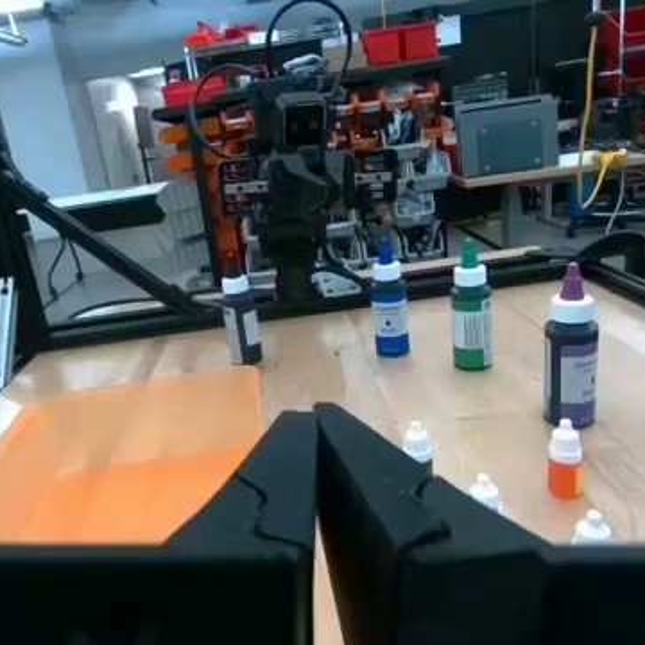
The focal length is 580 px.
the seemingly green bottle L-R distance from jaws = Right: 6.8 in.
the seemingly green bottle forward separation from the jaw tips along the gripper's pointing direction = 15.2 in.
